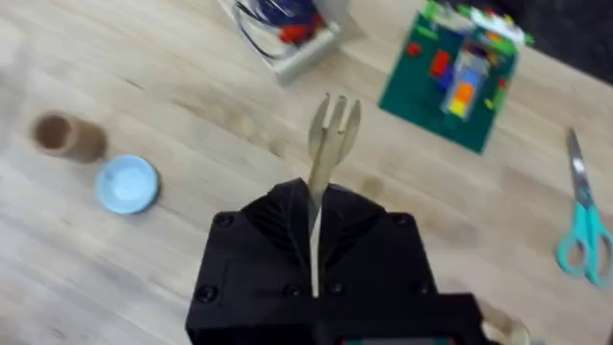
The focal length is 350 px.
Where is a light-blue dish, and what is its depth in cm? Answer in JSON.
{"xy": [127, 185], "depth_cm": 47.8}
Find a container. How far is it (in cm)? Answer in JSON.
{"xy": [57, 135], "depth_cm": 46.3}
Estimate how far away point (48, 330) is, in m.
0.45
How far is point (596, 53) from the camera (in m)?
1.30
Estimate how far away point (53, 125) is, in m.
0.45
